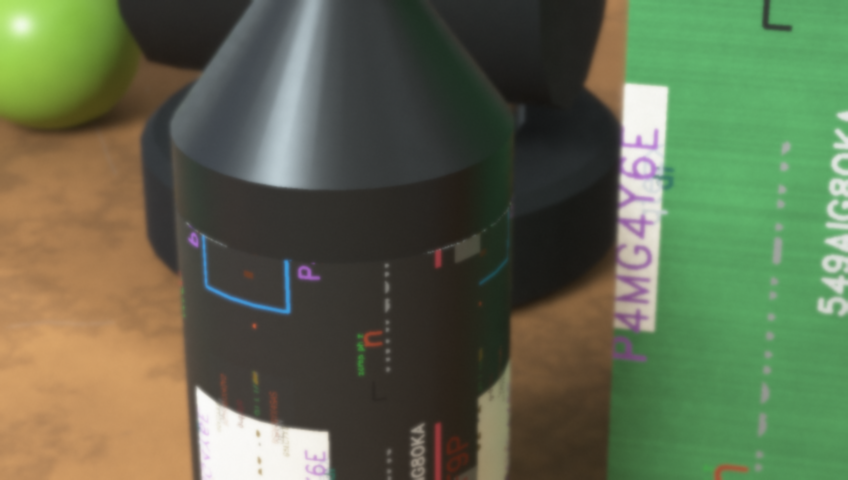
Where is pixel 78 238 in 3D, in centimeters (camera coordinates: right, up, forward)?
(-10.4, 0.0, 58.0)

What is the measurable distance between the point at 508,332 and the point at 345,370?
0.043 metres

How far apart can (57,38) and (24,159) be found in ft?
0.139

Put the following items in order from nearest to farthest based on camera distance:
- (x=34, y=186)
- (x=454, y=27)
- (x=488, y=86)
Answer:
1. (x=488, y=86)
2. (x=454, y=27)
3. (x=34, y=186)

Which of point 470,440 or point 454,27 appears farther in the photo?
point 454,27

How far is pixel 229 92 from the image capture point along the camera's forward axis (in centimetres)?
36.5

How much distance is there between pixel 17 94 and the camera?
631 mm

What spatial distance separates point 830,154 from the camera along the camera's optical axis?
1.276ft

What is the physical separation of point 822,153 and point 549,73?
5.20 inches

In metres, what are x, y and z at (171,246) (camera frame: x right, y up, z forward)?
(-0.072, -0.002, 0.546)

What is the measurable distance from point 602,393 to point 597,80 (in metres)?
0.227

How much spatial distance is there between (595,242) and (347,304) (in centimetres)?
19.8

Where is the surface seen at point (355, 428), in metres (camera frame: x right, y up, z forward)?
(-0.013, -0.037, 0.375)

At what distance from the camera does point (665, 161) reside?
1.306ft

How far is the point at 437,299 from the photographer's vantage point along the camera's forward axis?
1.211 ft

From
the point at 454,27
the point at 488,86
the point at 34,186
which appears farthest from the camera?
the point at 34,186

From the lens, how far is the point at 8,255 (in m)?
0.570

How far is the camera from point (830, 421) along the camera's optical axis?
41.4cm

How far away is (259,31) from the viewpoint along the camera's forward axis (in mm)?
365

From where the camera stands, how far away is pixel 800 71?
1.257 feet

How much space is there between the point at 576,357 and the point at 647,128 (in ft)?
0.422

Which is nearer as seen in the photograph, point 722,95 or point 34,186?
point 722,95
